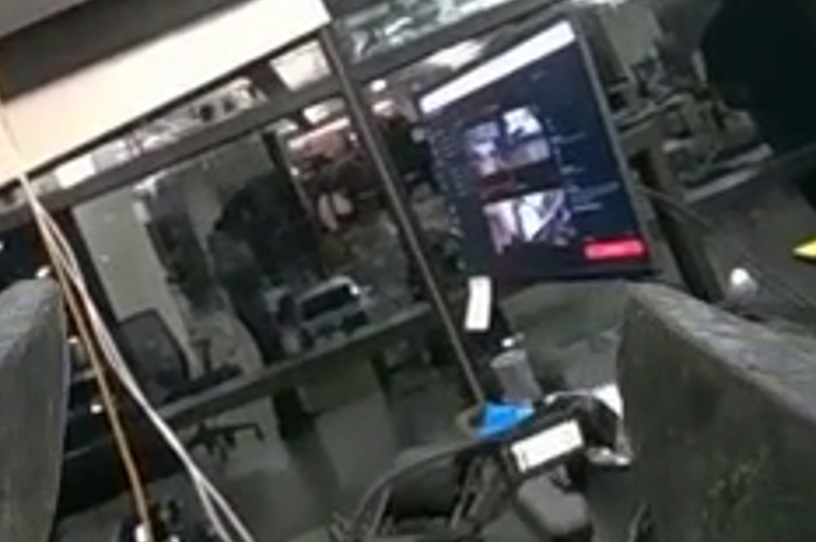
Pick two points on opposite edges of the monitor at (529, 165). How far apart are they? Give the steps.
Actual size ~ 29.5 cm
Opposite edges: (494, 58), (567, 277)
Size in pixels = sqrt((567 - 494)**2 + (277 - 58)**2) = 231 px
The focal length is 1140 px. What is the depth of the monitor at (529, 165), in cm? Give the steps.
Distance = focal length * actual size / size in pixels = 1140 * 29.5 / 231 = 145.6 cm
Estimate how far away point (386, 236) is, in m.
3.667
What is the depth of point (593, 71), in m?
1.262
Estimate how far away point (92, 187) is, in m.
3.683
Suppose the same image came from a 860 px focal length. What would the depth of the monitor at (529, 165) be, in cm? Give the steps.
Distance = focal length * actual size / size in pixels = 860 * 29.5 / 231 = 109.8 cm
